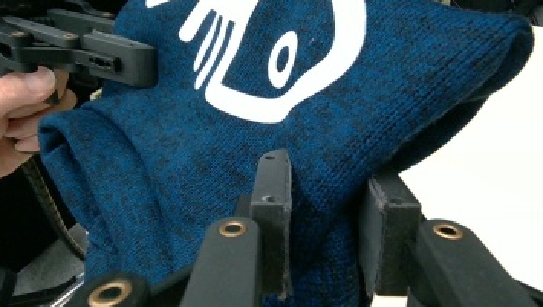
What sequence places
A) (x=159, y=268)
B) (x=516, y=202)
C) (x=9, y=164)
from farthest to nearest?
(x=516, y=202) → (x=9, y=164) → (x=159, y=268)

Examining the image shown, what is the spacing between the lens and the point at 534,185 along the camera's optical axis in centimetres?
27.8

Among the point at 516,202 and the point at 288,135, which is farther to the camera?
the point at 516,202

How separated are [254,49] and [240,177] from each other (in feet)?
0.173

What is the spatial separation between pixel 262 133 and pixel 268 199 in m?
0.050

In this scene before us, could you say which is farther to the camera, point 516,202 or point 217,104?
point 516,202

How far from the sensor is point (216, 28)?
0.163 meters

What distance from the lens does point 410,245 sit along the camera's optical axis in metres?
0.067

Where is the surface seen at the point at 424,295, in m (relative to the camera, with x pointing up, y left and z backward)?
(-0.028, -0.030, -0.063)

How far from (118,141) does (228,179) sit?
0.094 meters

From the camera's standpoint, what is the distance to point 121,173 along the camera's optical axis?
0.170 metres

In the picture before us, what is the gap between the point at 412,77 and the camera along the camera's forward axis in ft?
0.245

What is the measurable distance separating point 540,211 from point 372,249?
0.276 meters

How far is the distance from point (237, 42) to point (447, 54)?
9.6 centimetres

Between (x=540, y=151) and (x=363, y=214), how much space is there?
1.021ft

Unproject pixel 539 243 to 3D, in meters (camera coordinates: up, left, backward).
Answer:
(-0.071, -0.211, -0.251)

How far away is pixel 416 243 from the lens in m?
0.066

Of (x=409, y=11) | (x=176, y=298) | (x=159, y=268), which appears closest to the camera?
(x=176, y=298)

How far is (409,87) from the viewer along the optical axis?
74 millimetres

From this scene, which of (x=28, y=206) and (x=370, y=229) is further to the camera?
(x=28, y=206)

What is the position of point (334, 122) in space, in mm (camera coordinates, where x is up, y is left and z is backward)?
(8, -16, -86)

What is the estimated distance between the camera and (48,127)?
0.187m

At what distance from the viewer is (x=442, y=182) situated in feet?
1.024
